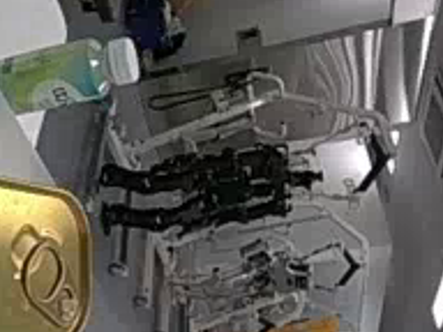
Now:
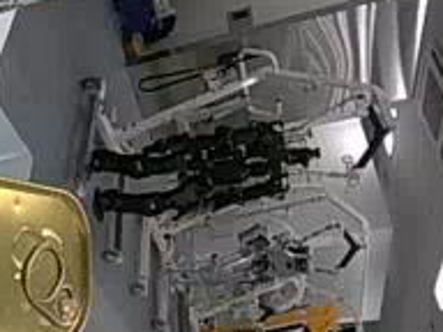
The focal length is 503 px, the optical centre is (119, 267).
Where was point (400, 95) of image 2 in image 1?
[403, 118]
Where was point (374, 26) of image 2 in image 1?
[380, 52]
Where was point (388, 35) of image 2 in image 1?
[394, 60]
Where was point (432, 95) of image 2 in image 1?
[434, 119]
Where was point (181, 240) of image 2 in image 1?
[183, 253]
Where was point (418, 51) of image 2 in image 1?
[422, 77]
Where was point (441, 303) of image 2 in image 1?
[439, 321]
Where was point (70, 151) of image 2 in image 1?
[81, 166]
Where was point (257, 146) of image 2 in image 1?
[261, 168]
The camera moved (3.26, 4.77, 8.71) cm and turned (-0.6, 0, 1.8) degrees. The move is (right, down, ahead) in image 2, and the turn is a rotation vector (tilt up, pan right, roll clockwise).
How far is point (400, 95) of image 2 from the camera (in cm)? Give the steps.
Same point in image 1: (403, 118)
Lens distortion: small
Without the rotation = (403, 118) rotated by (0.6, 0, -1.8) degrees = (399, 103)
Parallax in y = 103 - 95 = 8 px, too small to triangulate
Depth by eye ~ 517.2 cm
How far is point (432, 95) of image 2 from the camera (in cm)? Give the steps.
Same point in image 1: (434, 119)
Lens distortion: small
Without the rotation = (434, 119) rotated by (0.6, 0, -1.8) degrees = (430, 103)
Parallax in y = 103 - 95 = 8 px, too small to triangulate
Depth by eye ~ 468.2 cm
